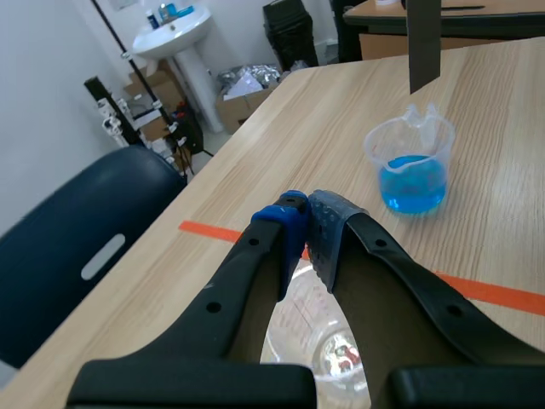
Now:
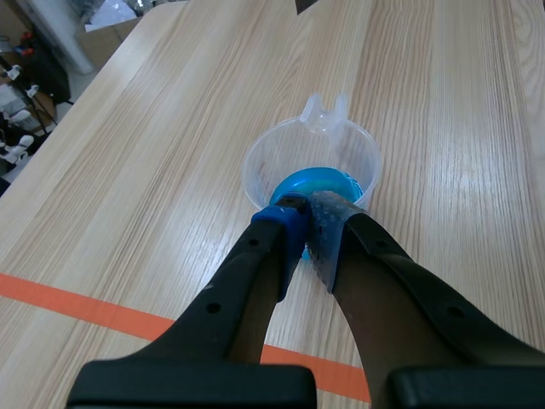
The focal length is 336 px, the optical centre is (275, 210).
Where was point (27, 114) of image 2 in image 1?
[172, 160]
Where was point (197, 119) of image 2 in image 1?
[324, 137]
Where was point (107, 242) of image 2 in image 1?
[261, 206]
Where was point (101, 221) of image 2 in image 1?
[257, 195]
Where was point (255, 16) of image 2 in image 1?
[369, 73]
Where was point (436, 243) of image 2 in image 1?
[503, 206]
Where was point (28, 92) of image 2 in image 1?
[179, 142]
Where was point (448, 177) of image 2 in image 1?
[517, 167]
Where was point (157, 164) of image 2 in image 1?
[295, 163]
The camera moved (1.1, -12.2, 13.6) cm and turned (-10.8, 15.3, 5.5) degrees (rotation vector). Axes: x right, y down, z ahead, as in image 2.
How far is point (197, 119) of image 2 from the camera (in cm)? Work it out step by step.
Same point in image 1: (324, 137)
Lens distortion: small
Corrected for the turn = (324, 137) rotated by (10.8, -15.3, -5.5) degrees = (223, 66)
Shift in y = 66 - 119 = -53 px
Pixels from centre = 66 - 210 = -144 px
Depth = (focal length * move down - pixels from centre * move ahead) / shift = (336 * (-12.2) - (-144) * 13.6) / (-53) = (-4099.2 - (-1958.4)) / (-53) = -2140.8 / (-53) = 40.4 cm
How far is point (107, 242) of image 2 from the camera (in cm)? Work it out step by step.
Same point in image 1: (261, 206)
Lens distortion: small
Corrected for the turn = (261, 206) rotated by (10.8, -15.3, -5.5) degrees = (163, 146)
Shift in y = 146 - 242 = -96 px
Pixels from centre = 146 - 210 = -64 px
Depth = (focal length * move down - pixels from centre * move ahead) / shift = (336 * (-12.2) - (-64) * 13.6) / (-96) = (-4099.2 - (-870.4)) / (-96) = -3228.8 / (-96) = 33.6 cm
